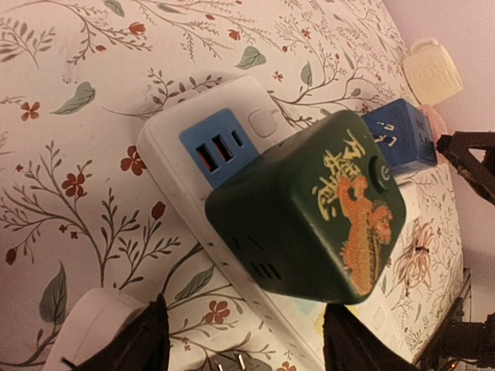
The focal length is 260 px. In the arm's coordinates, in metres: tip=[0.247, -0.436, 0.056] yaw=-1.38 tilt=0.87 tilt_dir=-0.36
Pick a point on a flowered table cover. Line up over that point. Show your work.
Flowered table cover: pixel (90, 67)
Going straight down, the gripper lands at: (198, 296)
Offset right in the picture ≈ -0.078 m
Offset up in the picture ≈ 0.123 m
Picture right, in the arm's axes = (cos(yaw), sin(yaw)) = (cos(-1.38), sin(-1.38)) = (0.190, -0.982)
Picture up, in the arm's axes = (-sin(yaw), cos(yaw)) = (0.982, 0.190)
Move = offset right * picture right + offset up * picture up = -0.078 * (0.190, -0.982) + 0.123 * (0.982, 0.190) = (0.106, 0.100) m
New position = tip + move = (0.247, -0.436) + (0.106, 0.100) = (0.353, -0.336) m
Distance to move = sqrt(0.106^2 + 0.100^2) = 0.146 m
Lined up before moving (within 0.02 m)? 0.146 >= 0.02, so no
